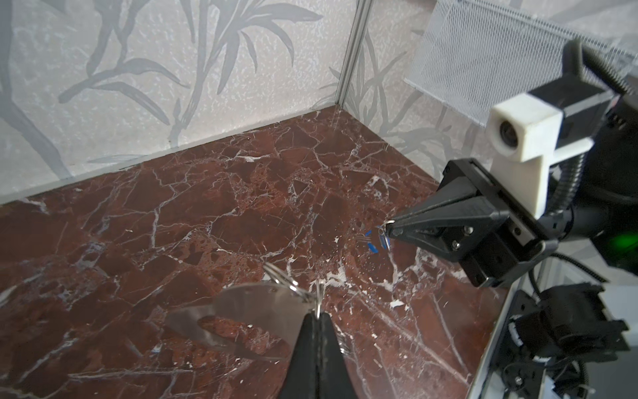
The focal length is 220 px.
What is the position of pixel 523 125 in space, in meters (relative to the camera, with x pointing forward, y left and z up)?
(0.134, -0.123, 0.041)

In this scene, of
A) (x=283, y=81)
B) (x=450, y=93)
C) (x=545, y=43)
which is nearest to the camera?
(x=545, y=43)

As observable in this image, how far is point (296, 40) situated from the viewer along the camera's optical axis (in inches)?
24.84

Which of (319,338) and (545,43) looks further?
(545,43)

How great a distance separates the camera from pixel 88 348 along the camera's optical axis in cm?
29.5

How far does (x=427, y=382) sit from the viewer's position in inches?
13.76

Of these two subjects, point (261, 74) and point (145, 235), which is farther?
point (261, 74)

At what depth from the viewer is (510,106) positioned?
145 millimetres

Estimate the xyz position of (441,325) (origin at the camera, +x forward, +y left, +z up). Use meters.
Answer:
(0.410, -0.227, -0.217)

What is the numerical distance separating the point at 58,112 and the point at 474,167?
25.47 inches

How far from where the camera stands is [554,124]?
129 mm

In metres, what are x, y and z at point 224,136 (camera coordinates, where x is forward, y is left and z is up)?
(0.610, 0.255, 0.158)

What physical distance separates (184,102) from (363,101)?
1.930 ft

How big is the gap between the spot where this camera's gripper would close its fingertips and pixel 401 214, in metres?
0.133

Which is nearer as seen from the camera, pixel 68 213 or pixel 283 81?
pixel 68 213

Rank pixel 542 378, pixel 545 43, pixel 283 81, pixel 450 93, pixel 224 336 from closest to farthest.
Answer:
pixel 224 336, pixel 542 378, pixel 545 43, pixel 450 93, pixel 283 81

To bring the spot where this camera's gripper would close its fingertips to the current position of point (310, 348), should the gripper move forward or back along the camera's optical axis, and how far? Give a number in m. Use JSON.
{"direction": "back", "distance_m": 0.021}

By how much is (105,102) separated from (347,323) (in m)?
0.592

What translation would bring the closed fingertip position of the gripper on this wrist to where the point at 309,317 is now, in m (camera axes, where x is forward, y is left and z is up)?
(-0.005, 0.003, 0.007)

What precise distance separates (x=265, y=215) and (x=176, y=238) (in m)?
0.165

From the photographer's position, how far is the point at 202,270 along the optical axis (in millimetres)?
384

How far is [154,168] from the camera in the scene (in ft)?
1.623

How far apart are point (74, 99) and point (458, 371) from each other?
0.796 metres

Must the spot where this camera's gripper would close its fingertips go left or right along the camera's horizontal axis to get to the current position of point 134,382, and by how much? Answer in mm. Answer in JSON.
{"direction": "left", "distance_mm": 232}

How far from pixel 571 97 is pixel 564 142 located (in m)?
0.024

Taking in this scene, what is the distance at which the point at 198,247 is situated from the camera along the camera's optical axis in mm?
407

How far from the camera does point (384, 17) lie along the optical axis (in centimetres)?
67.3
